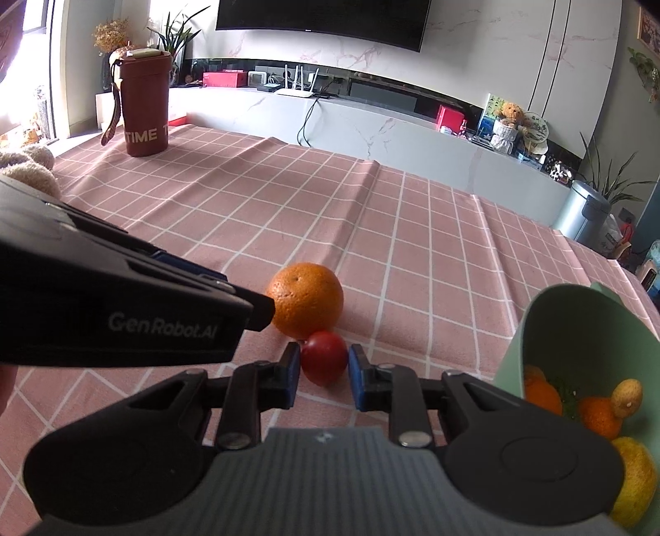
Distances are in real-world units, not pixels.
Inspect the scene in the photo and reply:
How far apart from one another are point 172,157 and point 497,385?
1.468 ft

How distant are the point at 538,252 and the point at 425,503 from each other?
1.350 ft

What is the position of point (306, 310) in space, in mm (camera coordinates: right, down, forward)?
(-10, 18, 167)

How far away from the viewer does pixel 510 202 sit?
1.441 metres

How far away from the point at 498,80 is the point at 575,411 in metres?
1.818

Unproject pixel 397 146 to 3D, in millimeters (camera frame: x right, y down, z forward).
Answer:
(366, -667, 1449)

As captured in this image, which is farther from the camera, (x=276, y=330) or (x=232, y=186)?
(x=232, y=186)

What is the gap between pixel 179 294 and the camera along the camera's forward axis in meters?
0.063

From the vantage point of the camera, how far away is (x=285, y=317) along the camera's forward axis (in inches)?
6.66

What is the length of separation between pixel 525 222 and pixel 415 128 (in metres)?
1.178

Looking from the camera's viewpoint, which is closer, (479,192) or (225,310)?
(225,310)

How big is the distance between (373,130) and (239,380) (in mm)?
1576

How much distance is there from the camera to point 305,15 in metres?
1.208

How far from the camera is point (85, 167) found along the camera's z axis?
33.2cm

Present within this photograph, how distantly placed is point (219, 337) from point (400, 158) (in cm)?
159.4

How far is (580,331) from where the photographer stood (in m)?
0.151

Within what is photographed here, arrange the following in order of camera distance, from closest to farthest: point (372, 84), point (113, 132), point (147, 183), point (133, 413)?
point (133, 413)
point (147, 183)
point (113, 132)
point (372, 84)

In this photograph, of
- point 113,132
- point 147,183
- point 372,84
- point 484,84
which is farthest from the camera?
point 372,84

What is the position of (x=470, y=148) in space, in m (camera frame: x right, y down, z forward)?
(0.732, -0.657, 1.347)

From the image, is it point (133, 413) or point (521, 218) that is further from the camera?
point (521, 218)

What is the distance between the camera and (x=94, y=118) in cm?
175.7

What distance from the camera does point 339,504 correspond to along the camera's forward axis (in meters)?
0.040

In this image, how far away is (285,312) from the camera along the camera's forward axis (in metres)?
0.169
